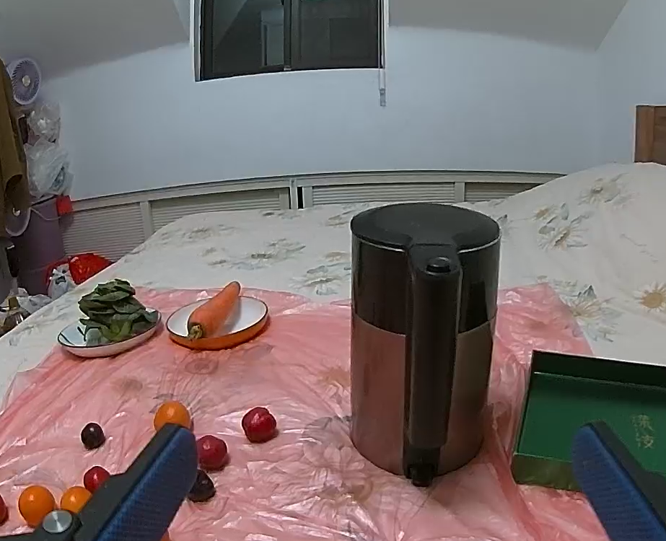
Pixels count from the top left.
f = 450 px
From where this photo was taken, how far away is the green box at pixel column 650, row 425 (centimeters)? 37.8 centimeters
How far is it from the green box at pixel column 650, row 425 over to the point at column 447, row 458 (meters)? 0.245 meters
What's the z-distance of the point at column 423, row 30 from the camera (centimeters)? 188.7 centimeters
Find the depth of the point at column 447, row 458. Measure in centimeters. 37.7 centimeters
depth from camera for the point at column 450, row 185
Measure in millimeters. 2128 millimeters
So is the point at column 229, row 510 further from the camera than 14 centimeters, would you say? Yes
